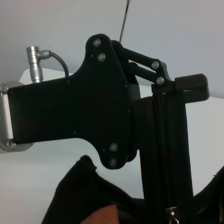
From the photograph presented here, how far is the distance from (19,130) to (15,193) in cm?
18.6

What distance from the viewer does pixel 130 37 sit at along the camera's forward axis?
23.75 inches

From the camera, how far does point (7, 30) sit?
61.8cm

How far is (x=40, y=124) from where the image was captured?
0.662 feet

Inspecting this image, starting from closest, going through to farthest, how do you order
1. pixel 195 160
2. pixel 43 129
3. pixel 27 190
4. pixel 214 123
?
pixel 43 129
pixel 27 190
pixel 195 160
pixel 214 123

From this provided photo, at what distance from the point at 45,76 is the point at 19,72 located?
124 millimetres

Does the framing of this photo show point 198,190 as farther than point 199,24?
No

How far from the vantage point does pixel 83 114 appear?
7.41 inches

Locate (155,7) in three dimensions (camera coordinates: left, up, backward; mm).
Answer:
(-86, 207, -564)

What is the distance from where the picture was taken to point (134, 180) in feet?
1.353

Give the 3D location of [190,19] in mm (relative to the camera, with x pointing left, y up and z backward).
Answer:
(-159, 187, -573)

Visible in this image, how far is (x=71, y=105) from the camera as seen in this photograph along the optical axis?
0.191 metres

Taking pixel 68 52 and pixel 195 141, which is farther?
pixel 68 52

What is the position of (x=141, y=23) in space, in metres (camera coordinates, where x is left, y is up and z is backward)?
(-0.062, 0.183, -0.584)

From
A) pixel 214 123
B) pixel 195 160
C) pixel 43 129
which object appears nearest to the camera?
pixel 43 129

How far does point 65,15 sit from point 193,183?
0.408 meters

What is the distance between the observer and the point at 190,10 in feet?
1.848

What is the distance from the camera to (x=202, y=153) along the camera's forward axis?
48.4cm

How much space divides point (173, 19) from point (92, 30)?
17.0 cm

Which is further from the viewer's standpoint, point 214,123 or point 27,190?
point 214,123

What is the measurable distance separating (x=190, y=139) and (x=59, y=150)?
0.233 metres

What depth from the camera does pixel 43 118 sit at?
7.90 inches

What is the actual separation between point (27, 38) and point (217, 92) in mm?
451
